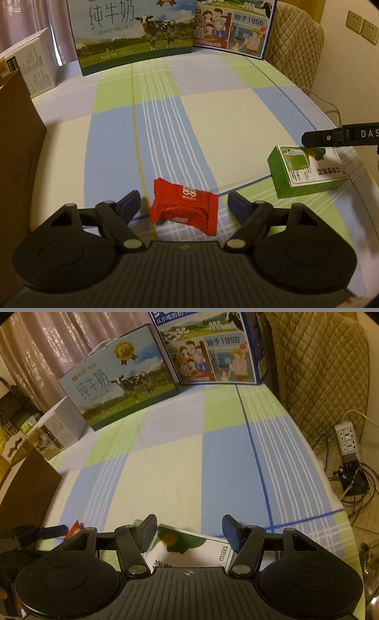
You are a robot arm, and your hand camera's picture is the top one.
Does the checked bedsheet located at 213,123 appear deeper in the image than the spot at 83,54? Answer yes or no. no
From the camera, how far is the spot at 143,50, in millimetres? about 339 millimetres
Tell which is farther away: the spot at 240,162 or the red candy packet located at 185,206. the spot at 240,162
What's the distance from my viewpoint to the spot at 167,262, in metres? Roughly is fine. about 0.05 metres
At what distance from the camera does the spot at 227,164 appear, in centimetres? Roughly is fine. about 20 centimetres
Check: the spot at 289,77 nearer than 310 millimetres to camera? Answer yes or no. no
